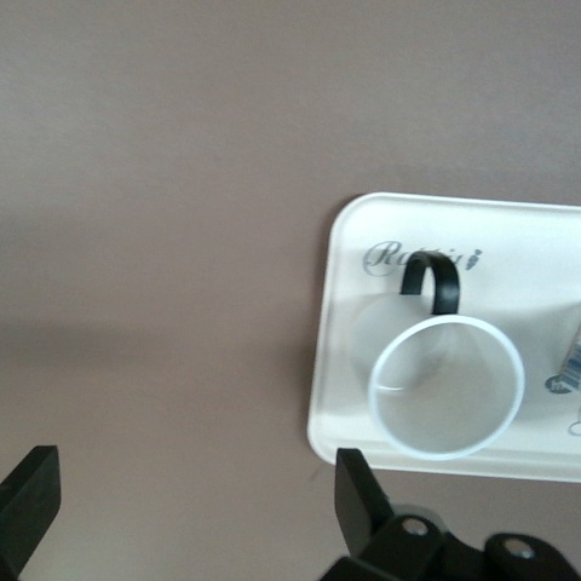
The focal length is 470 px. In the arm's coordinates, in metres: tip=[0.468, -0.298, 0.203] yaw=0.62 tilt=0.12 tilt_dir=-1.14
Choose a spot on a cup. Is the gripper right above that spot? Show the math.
Cup: pixel (447, 389)
Going straight down, the gripper lands at: (219, 321)
Error right in the image ≈ 0.168 m
Error up in the image ≈ -0.046 m
Image right, in the arm's axes = (cos(yaw), sin(yaw)) = (cos(0.62), sin(0.62)) = (0.814, 0.581)
Image up, in the arm's axes = (-sin(yaw), cos(yaw)) = (-0.581, 0.814)
Move = error right × image right + error up × image up = 0.168 × (0.814, 0.581) + (-0.046) × (-0.581, 0.814) = (0.163, 0.060) m
Target = tip + move = (0.468, -0.298) + (0.163, 0.060) = (0.631, -0.238) m
Length of the move = √(0.163² + 0.060²) = 0.174 m
Lined up (within 0.02 m)? 0.174 ≥ 0.02, so no
